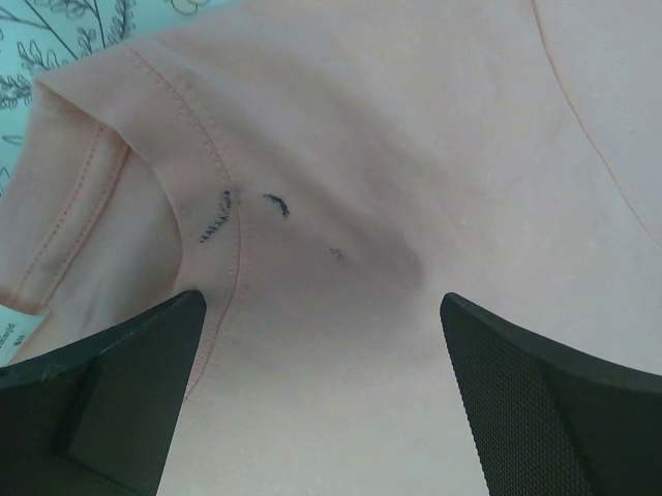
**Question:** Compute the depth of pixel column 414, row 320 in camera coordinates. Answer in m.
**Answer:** 0.168

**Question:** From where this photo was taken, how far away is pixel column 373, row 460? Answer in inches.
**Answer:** 7.2

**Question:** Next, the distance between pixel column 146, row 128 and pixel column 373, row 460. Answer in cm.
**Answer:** 16.4

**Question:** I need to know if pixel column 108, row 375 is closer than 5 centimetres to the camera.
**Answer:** No.

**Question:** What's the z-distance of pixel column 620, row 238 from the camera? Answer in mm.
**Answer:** 176

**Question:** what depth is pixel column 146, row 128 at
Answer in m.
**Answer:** 0.127

